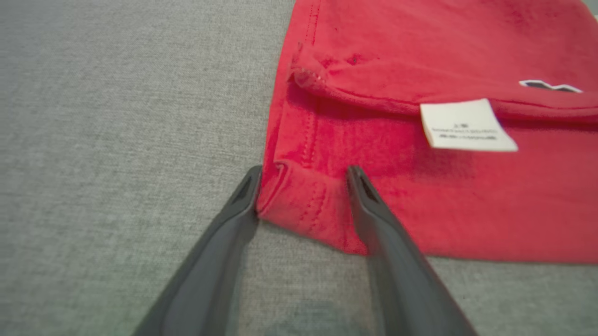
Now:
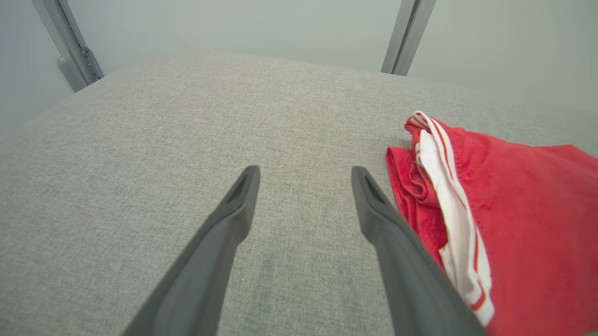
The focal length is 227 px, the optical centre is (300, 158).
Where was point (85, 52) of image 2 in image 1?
out of view
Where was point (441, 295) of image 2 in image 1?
on the gripper
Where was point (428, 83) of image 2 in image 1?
out of view
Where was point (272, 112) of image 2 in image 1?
[117, 52]
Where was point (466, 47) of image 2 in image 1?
out of view
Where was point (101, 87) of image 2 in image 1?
out of view
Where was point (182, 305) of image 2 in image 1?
on the gripper
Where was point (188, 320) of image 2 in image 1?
on the gripper
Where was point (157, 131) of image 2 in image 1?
out of view
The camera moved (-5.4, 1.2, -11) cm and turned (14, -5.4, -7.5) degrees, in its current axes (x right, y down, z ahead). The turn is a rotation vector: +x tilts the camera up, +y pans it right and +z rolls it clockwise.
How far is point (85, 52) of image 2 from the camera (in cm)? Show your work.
In image 1: out of view, so can't triangulate
Depth ≈ 69.7 cm
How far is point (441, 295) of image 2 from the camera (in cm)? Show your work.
In image 1: it moves with the camera, so can't triangulate
Depth ≈ 5.3 cm
